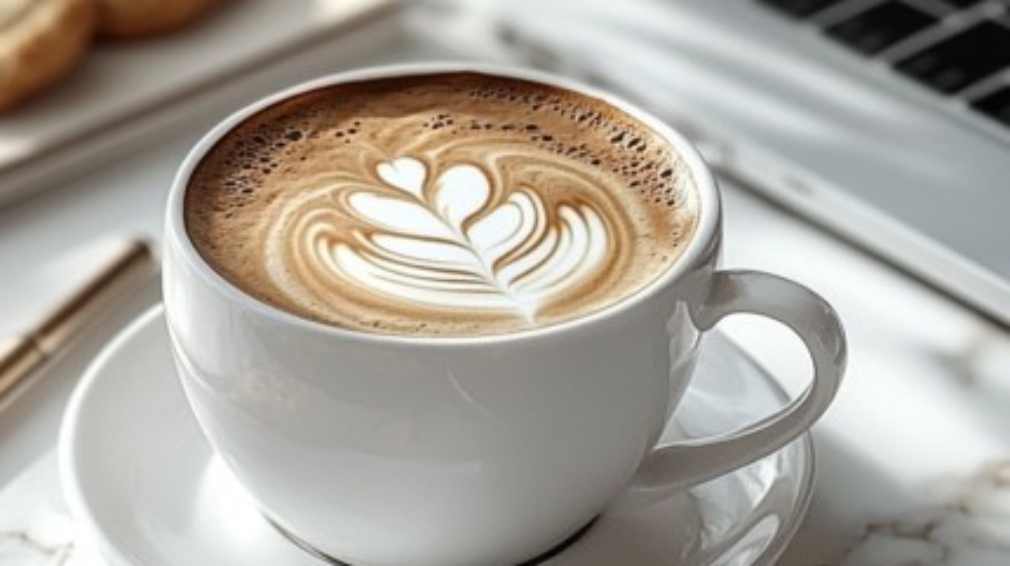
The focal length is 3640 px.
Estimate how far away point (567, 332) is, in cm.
68.2
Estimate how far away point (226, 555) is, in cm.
72.6
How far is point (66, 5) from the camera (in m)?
0.902
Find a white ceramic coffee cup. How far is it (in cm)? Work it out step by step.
Position in the image: (473, 398)
Endpoints: (196, 412), (839, 374)
Span in the image = √((839 - 196)² + (412 - 374)²) = 644 px
Physical span ≈ 12.3 cm
Distance = focal length × physical span / span in the image = 3640 × 12.3 / 644 = 69.5 cm
